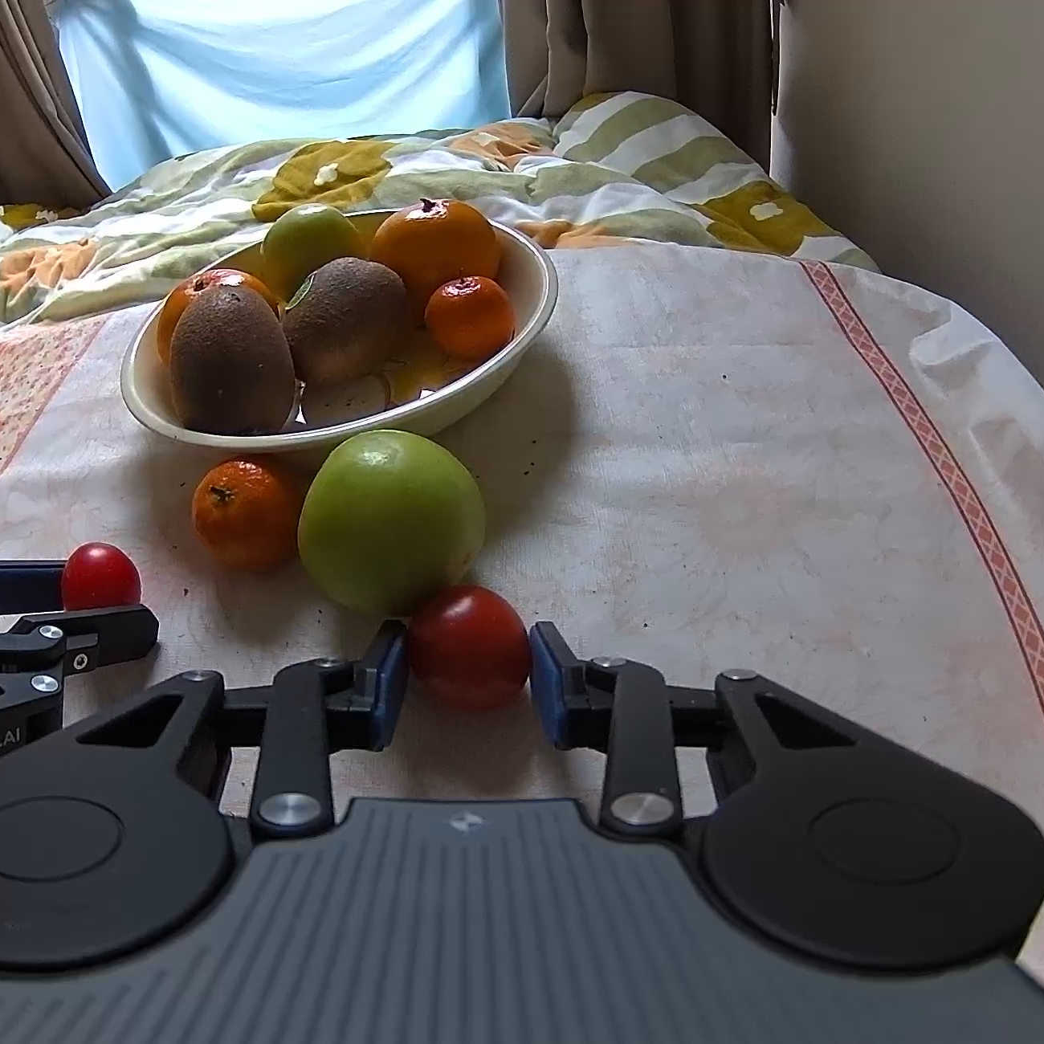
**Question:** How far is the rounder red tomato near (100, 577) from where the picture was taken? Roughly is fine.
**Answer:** Approximately 17cm.

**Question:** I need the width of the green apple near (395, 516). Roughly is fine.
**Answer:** I'd put it at 5cm.

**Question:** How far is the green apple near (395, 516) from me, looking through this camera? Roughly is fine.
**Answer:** The green apple near (395, 516) sits about 15cm away.

